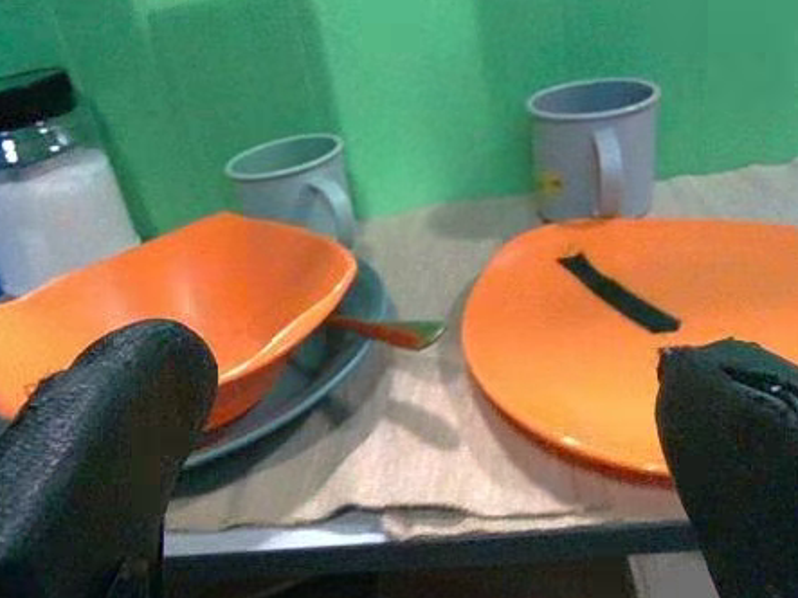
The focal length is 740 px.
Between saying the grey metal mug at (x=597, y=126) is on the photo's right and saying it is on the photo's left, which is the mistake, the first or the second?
the second

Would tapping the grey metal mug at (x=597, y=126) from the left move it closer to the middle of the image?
no

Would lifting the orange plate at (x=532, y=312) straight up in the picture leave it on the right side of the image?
yes

